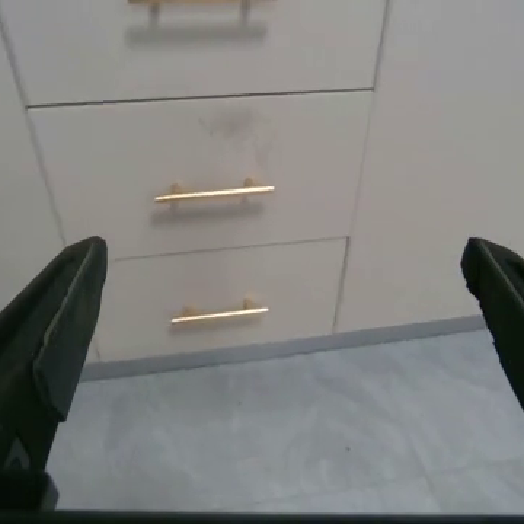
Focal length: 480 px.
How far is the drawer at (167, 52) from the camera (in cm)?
49.7
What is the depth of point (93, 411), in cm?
77.8
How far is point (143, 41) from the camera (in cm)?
47.7
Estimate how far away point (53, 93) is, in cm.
49.2
